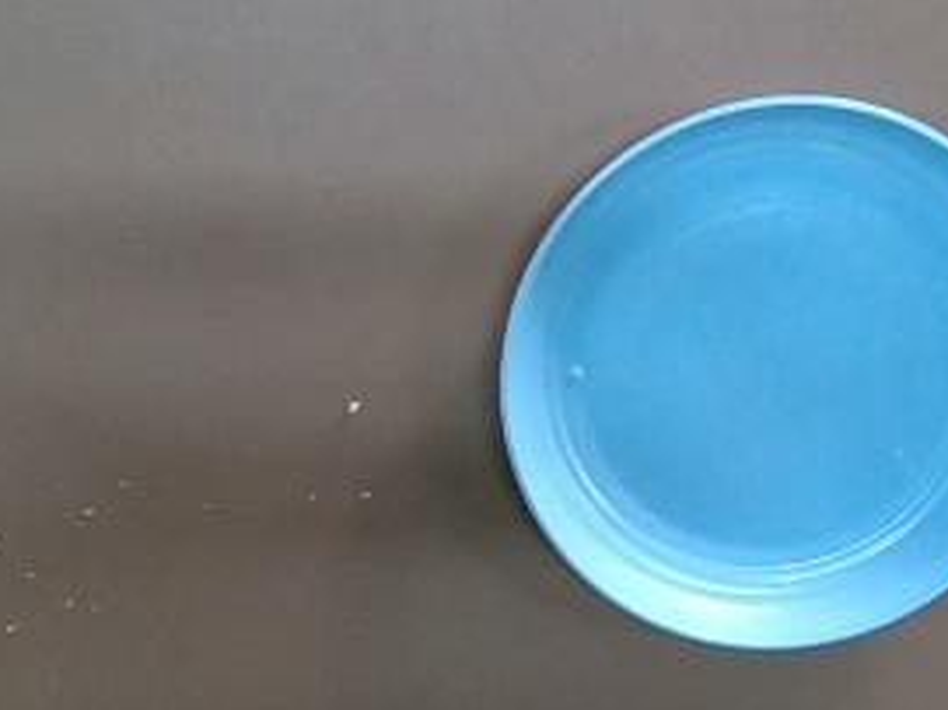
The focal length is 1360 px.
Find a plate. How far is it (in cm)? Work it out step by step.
Pixel: (781, 372)
Edges: (783, 99), (783, 645)
Size in pixels = 645 - 99 = 546 px
Physical size: about 19.7 cm
Distance from the camera = focal length * physical size / size in pixels = 1360 * 19.7 / 546 = 49.1 cm
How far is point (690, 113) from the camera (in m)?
0.473
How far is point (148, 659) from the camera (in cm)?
50.1
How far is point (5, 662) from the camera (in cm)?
49.8
